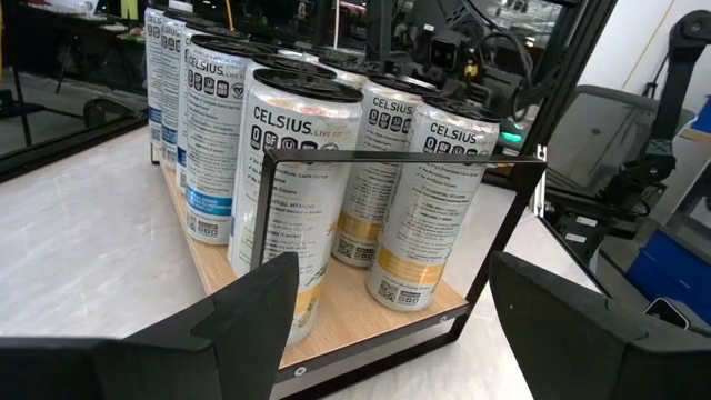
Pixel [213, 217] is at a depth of 28.4 centimetres.
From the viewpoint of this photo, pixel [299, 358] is 21.9 centimetres away.
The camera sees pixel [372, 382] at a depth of 27.2 centimetres.
